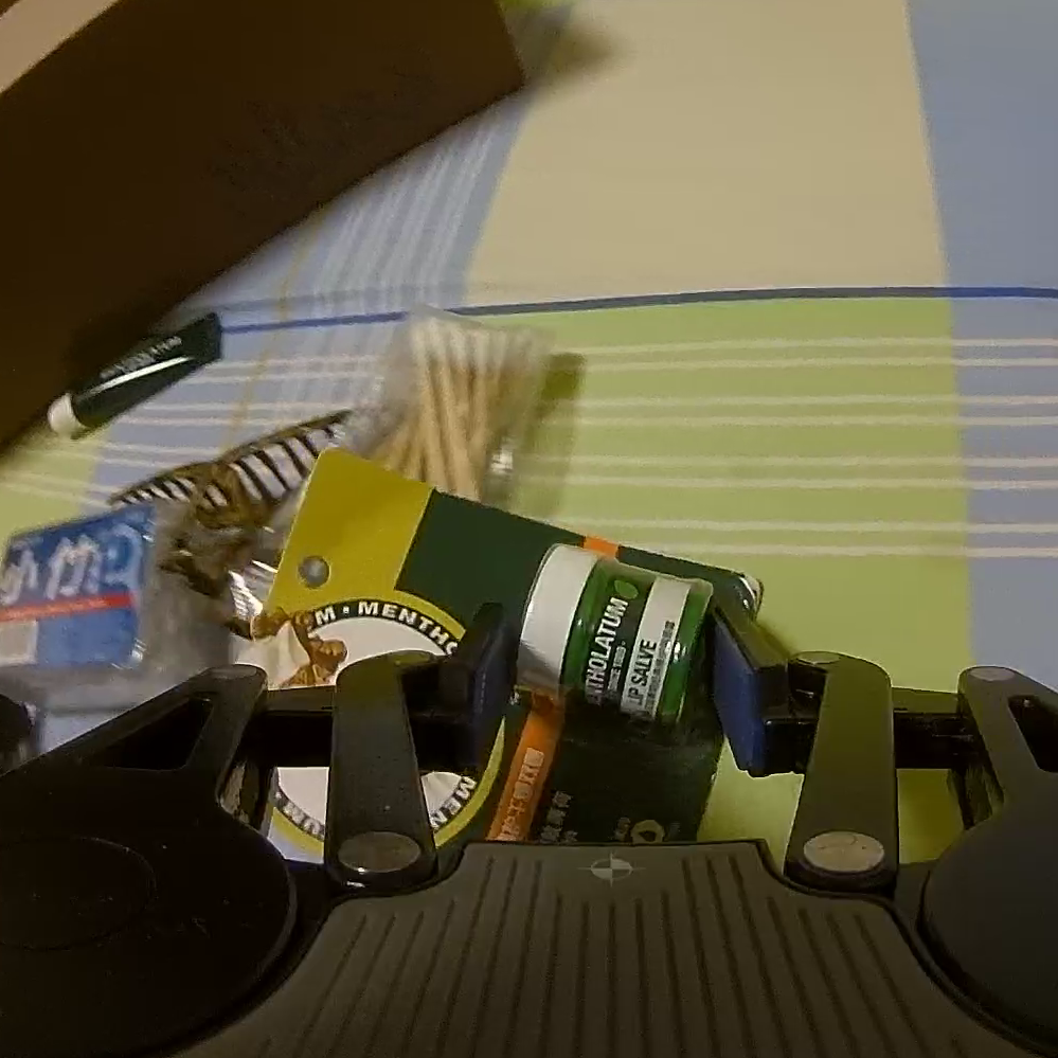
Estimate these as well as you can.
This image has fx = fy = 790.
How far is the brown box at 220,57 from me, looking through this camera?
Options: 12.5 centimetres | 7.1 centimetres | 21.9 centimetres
21.9 centimetres
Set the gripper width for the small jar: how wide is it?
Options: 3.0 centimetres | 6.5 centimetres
3.0 centimetres
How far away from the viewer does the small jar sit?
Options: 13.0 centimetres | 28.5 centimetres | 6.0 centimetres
13.0 centimetres
